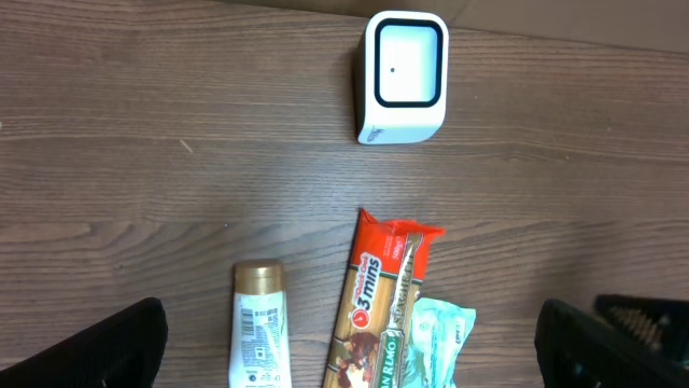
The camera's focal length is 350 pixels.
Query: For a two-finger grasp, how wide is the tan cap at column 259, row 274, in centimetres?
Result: roughly 3.3 centimetres
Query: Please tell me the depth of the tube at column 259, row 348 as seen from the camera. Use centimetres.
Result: Roughly 33.1 centimetres.
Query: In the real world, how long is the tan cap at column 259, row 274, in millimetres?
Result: I'd say 47 millimetres.
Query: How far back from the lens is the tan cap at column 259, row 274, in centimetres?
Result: Maybe 33.6 centimetres.
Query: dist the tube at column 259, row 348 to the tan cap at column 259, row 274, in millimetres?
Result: 70 millimetres
